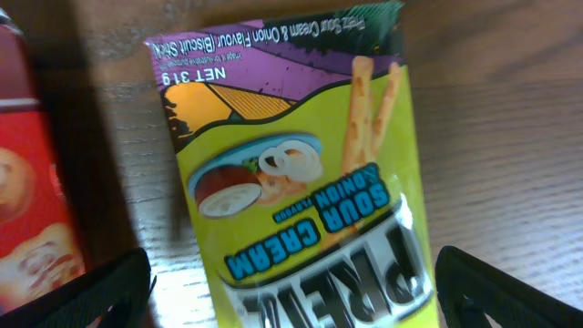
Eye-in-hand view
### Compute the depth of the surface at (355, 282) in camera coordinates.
Maybe 89 millimeters.

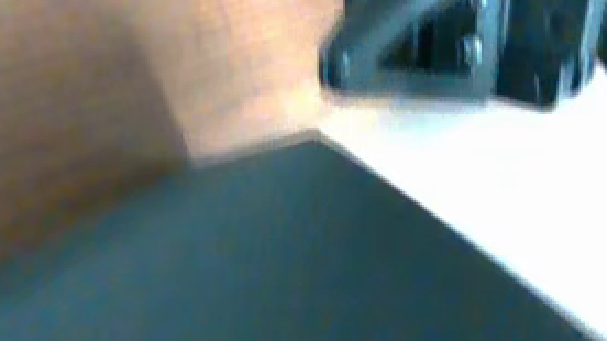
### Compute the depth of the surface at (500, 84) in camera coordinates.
Maybe 271 millimeters.

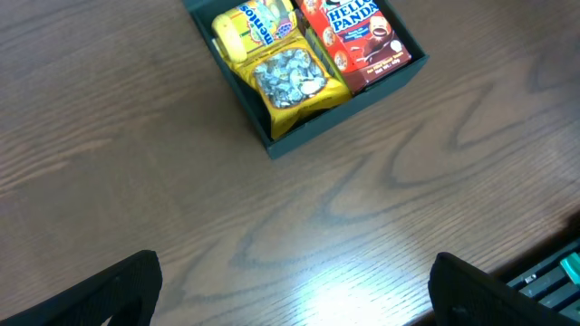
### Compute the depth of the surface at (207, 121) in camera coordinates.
Maybe 385 millimeters.

